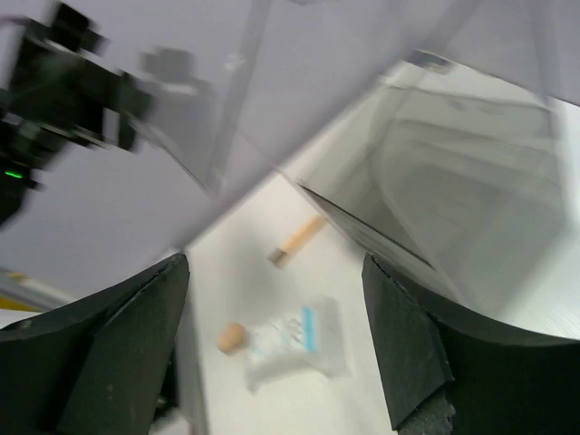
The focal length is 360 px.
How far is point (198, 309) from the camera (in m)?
0.720
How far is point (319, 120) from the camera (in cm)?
81.7
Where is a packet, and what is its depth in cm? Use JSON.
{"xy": [292, 340], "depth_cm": 49.1}
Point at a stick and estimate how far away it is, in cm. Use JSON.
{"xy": [297, 242], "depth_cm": 64.4}
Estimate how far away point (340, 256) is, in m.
0.577
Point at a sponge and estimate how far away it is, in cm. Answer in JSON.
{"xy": [231, 337], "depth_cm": 58.4}
